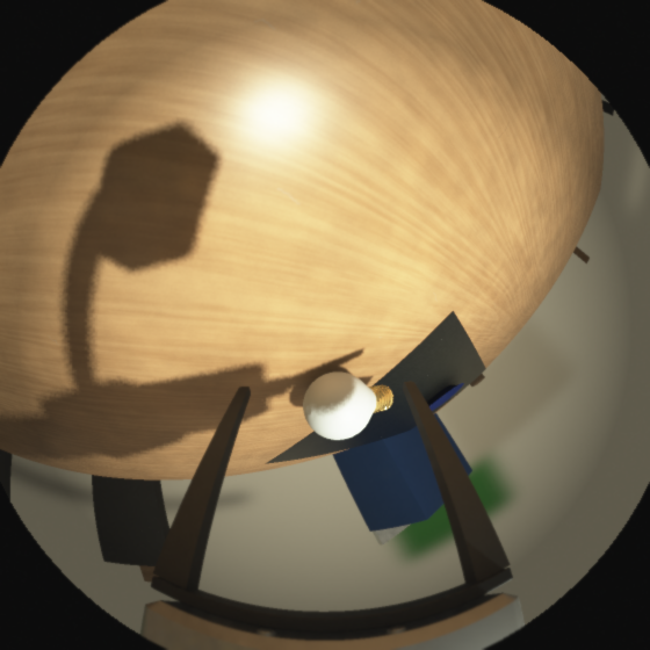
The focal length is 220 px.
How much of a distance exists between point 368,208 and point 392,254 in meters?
0.036

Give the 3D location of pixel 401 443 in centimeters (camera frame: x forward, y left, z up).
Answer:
(123.9, -48.5, -75.9)

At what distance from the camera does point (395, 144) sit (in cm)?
7.6

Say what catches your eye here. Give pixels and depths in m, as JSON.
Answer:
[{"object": "bulb", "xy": [342, 404], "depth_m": 0.150}, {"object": "plate", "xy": [443, 398], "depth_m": 0.543}]

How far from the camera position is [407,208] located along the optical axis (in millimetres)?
105

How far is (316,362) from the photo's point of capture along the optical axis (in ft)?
0.563

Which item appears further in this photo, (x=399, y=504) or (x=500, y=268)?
(x=399, y=504)

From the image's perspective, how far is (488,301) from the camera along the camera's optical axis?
23.8 centimetres

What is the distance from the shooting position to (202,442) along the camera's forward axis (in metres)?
0.203

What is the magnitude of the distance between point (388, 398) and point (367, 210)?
0.165m

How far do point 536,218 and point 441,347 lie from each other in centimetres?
21.5

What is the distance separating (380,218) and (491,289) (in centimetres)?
21.1

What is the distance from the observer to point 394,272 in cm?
13.5

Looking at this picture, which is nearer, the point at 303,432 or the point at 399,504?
the point at 303,432

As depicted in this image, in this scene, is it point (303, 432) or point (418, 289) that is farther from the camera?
point (303, 432)

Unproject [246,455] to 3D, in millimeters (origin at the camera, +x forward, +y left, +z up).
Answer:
(280, 116, -193)

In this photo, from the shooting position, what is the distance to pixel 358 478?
52.43 inches

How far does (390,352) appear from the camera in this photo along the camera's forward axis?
0.210m
